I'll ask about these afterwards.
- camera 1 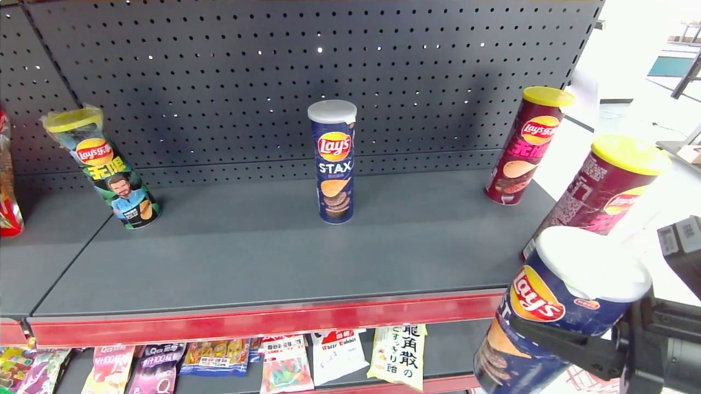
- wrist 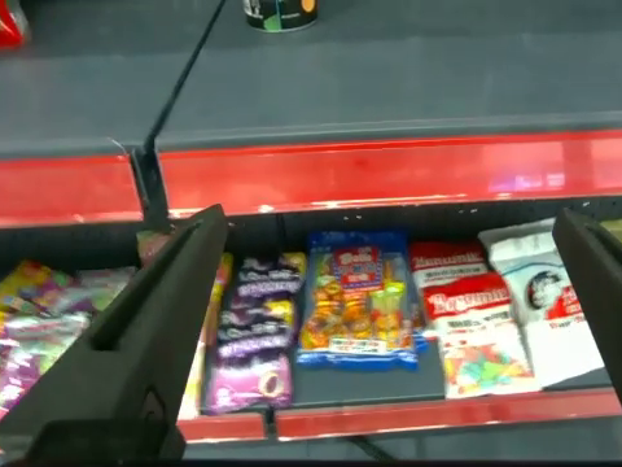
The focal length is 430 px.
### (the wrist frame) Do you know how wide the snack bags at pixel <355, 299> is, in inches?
Width-wise, the snack bags at pixel <355, 299> comes in at 6.4 inches.

